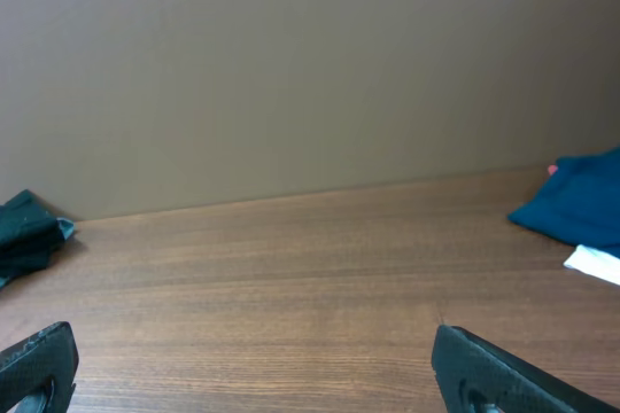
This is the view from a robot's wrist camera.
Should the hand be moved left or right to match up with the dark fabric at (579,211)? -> Pretty sure it's right.
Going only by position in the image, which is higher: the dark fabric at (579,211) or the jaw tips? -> The dark fabric at (579,211) is higher in the image.
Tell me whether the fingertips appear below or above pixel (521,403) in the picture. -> In the picture, the fingertips are above pixel (521,403).
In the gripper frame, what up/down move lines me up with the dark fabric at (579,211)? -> You'd move 9 centimeters down.
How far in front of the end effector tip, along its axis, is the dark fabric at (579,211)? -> About 27 centimeters along the axis.
